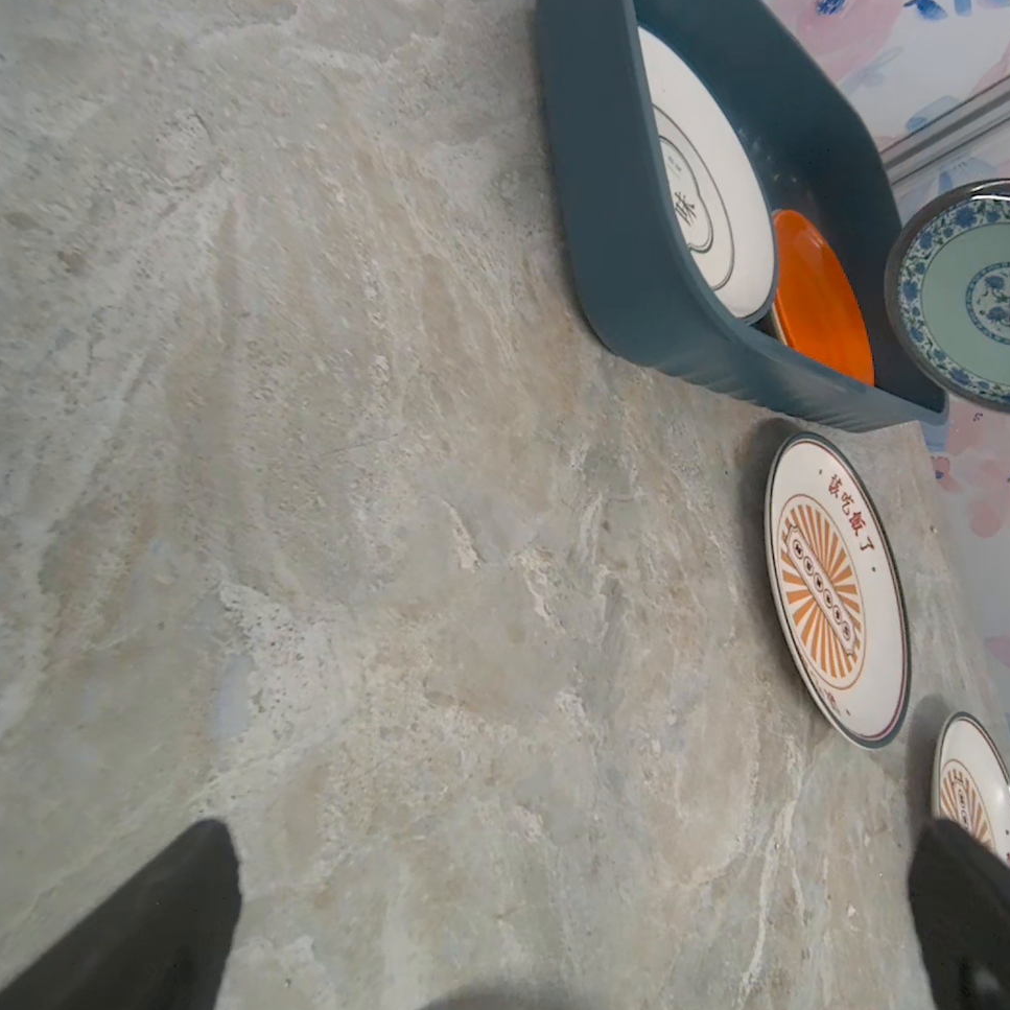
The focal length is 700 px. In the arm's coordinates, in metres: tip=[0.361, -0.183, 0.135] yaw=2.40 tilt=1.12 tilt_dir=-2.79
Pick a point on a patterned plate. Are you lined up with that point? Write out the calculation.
Patterned plate: pixel (839, 600)
Spot straight below the gripper: (226, 846)
Offset right in the picture: about 0.352 m
Offset up in the picture: about 0.123 m
Picture right, in the arm's axes = (cos(yaw), sin(yaw)) = (cos(2.40), sin(2.40)) = (-0.737, 0.675)
Picture up, in the arm's axes = (-sin(yaw), cos(yaw)) = (-0.675, -0.737)
Move = offset right * picture right + offset up * picture up = 0.352 * (-0.737, 0.675) + 0.123 * (-0.675, -0.737) = (-0.342, 0.147) m
Goal = tip + move = (0.361, -0.183) + (-0.342, 0.147) = (0.019, -0.036) m
Distance to move = sqrt((-0.342)^2 + 0.147^2) = 0.372 m
Lined up (within 0.02 m)? 0.372 >= 0.02, so no
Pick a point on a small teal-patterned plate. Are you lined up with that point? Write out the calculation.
Small teal-patterned plate: pixel (999, 242)
Spot straight below the gripper: (226, 846)
Offset right in the picture: about 0.336 m
Offset up in the picture: about 0.297 m
Picture right, in the arm's axes = (cos(yaw), sin(yaw)) = (cos(2.40), sin(2.40)) = (-0.737, 0.675)
Picture up, in the arm's axes = (-sin(yaw), cos(yaw)) = (-0.675, -0.737)
Move = offset right * picture right + offset up * picture up = 0.336 * (-0.737, 0.675) + 0.297 * (-0.675, -0.737) = (-0.448, 0.008) m
Goal = tip + move = (0.361, -0.183) + (-0.448, 0.008) = (-0.087, -0.175) m
Distance to move = sqrt((-0.448)^2 + 0.008^2) = 0.448 m
Lined up (within 0.02 m)? 0.448 >= 0.02, so no
